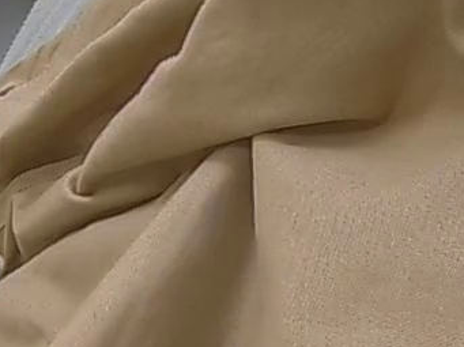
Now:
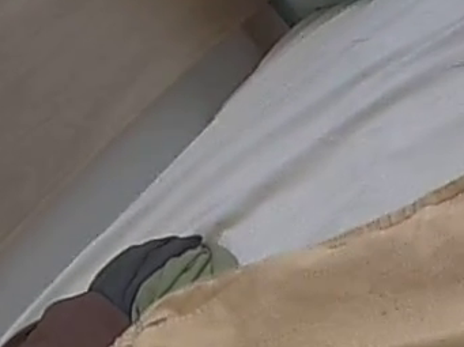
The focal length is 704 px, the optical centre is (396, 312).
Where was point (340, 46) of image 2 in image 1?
out of view
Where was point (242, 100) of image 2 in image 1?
out of view
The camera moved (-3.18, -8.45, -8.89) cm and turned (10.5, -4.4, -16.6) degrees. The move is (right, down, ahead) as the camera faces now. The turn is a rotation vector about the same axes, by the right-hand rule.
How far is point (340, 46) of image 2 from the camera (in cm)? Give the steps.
Match in image 1: out of view, so can't triangulate
Estimated depth ~ 105.9 cm
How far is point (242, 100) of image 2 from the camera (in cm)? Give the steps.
Match in image 1: out of view, so can't triangulate
Estimated depth ~ 117.4 cm
